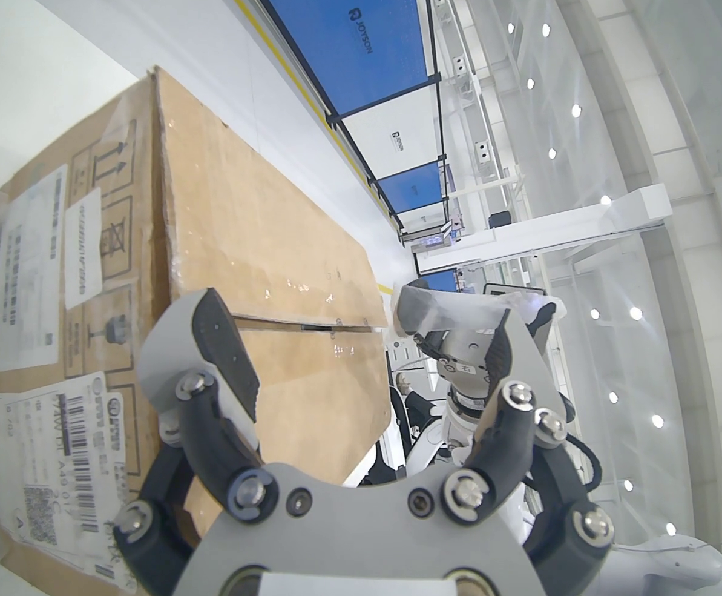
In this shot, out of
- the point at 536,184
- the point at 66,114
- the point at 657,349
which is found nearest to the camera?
the point at 66,114

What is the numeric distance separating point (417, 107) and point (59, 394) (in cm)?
333.3

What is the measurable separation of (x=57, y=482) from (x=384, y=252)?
427.0 centimetres

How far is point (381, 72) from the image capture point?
234.8 centimetres

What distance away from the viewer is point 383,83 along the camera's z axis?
8.064 ft

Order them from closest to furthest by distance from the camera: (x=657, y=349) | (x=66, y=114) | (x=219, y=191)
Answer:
(x=219, y=191)
(x=66, y=114)
(x=657, y=349)

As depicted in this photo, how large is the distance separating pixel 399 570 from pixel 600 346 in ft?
22.963

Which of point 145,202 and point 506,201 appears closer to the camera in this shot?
point 145,202

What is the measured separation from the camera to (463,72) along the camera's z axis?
5146 millimetres

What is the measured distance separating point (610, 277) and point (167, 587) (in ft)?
21.898

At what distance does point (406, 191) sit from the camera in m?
4.157

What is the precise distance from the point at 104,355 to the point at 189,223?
6.4 cm

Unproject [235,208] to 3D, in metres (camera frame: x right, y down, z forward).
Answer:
(-0.069, -0.049, 0.156)

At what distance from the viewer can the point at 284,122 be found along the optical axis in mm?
2006

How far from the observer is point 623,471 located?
480.5cm

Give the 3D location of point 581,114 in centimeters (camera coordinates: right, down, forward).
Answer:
(358.4, -298.9, 444.7)

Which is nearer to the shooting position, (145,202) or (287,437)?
(145,202)

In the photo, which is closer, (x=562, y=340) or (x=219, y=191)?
(x=219, y=191)

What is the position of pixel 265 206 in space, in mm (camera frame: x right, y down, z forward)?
(-62, -60, 187)

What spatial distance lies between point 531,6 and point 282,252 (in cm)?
750.4

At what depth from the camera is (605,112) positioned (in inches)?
161.94

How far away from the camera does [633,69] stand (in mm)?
3554

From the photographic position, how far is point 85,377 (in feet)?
0.371
